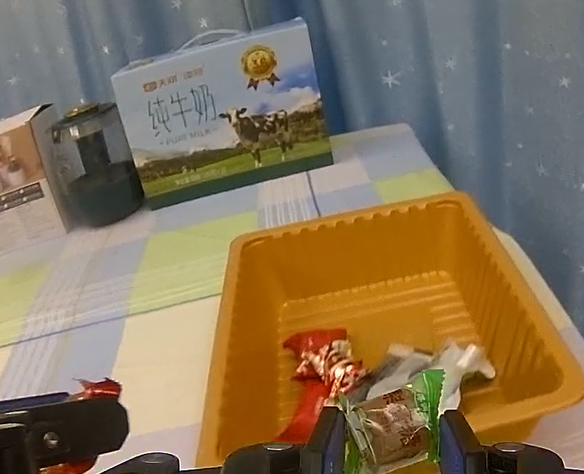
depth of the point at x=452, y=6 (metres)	0.811
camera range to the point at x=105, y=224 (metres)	0.784
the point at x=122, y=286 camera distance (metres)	0.611
